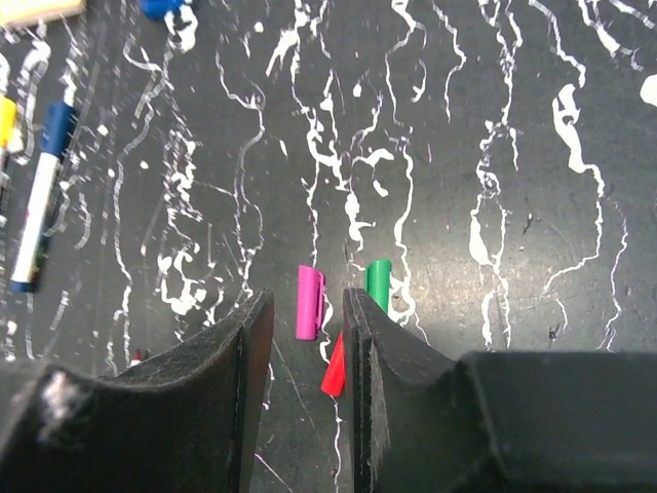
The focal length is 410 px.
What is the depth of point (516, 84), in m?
0.236
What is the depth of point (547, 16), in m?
0.240
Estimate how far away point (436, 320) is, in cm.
22.2
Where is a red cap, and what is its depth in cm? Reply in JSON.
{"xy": [334, 379], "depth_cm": 21.7}
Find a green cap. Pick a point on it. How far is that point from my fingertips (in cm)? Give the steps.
Where the fingertips would meet: pixel (307, 295), depth: about 14.9 cm
Green cap: pixel (377, 272), depth: about 22.3 cm
Ahead = object depth - fingertip depth = 22.3 - 14.9 = 7.4 cm
Right of the fingertips: about 3.4 cm
Down from the fingertips: about -0.4 cm
Distance = sqrt(ahead^2 + right^2 + down^2) = sqrt(7.4^2 + 3.4^2 + (-0.4)^2) = 8.2 cm
